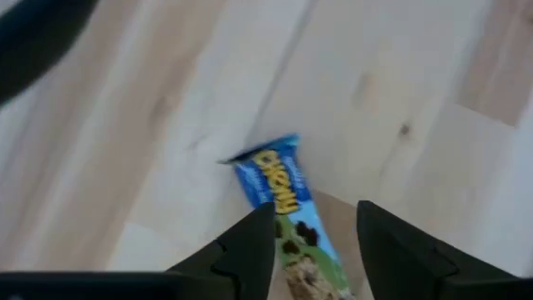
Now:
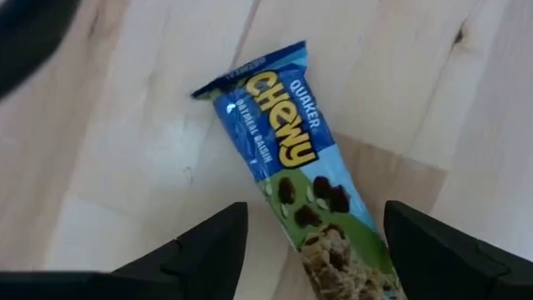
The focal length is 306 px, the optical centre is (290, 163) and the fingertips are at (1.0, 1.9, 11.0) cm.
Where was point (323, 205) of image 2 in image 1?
[301, 240]
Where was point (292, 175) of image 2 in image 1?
[282, 219]
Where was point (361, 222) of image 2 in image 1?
[326, 253]
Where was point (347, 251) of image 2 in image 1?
[315, 272]
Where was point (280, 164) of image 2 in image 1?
[274, 211]
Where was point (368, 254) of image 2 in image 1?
[330, 275]
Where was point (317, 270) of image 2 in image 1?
[295, 284]
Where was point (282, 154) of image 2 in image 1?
[276, 205]
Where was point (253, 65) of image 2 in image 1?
[261, 146]
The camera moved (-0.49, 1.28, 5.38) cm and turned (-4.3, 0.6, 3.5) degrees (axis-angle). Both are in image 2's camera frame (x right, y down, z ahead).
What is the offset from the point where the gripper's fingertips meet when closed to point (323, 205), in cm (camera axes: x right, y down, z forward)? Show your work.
Match in image 1: (301, 240)
Lens distortion: small
Without the rotation = (301, 240) rotated by (4.3, -0.6, -3.5) degrees = (302, 215)
Shift in x = 302 - 323 = -21 px
Pixels from centre = 302 - 290 = 12 px
Depth = (focal length * move right - pixels from centre * move ahead) / shift = (306 * (-0.49) - 12 * 5.38) / (-21) = (-149.94 - 64.56) / (-21) = -214.5 / (-21) = 10.2 cm
Right of the camera = (x - centre x) * depth / focal length = (323 - 290) * 10.2 / 306 = 1.1 cm
Down from the camera = (y - centre y) * depth / focal length = (205 - 163) * 10.2 / 306 = 1.4 cm
Offset = (right, down, depth) - fingertips = (1.1, 1.4, 10.2) - (1.0, 1.9, 11.0) = (0.1, -0.5, -0.8) cm
Would the fingertips close on that exact spot? yes
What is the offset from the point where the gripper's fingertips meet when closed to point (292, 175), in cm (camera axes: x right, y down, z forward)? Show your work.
Match in image 1: (282, 219)
Lens distortion: small
Without the rotation = (282, 219) rotated by (4.3, -0.6, -3.5) degrees = (282, 196)
Shift in y = 196 - 175 = 21 px
Pixels from centre = 196 - 163 = 33 px
Depth = (focal length * move down - pixels from centre * move ahead) / shift = (306 * 1.28 - 33 * 5.38) / 21 = (391.68 - 177.54) / 21 = 214.14 / 21 = 10.2 cm
Right of the camera = (x - centre x) * depth / focal length = (292 - 290) * 10.2 / 306 = 0.1 cm
Down from the camera = (y - centre y) * depth / focal length = (175 - 163) * 10.2 / 306 = 0.4 cm
Offset = (right, down, depth) - fingertips = (0.1, 0.4, 10.2) - (1.0, 1.9, 11.0) = (-0.9, -1.5, -0.8) cm
Would the fingertips close on that exact spot? maybe
